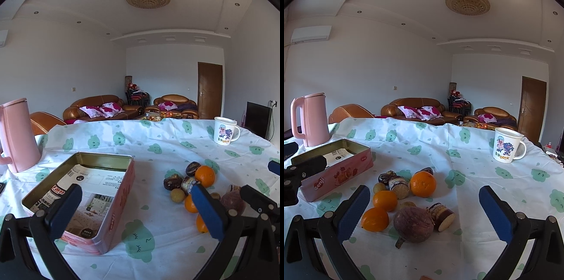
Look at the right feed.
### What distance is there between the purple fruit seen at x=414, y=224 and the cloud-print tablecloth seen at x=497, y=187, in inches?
Approximately 8.5 inches.

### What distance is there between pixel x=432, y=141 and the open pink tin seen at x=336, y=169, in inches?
Approximately 13.4 inches.

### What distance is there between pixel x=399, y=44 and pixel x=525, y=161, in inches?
Approximately 138.6 inches.

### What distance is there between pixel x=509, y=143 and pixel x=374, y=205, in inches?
Approximately 15.1 inches.

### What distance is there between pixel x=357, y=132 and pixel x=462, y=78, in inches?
Approximately 185.6 inches.

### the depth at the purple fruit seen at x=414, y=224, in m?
The camera is 0.124 meters from the purple fruit seen at x=414, y=224.

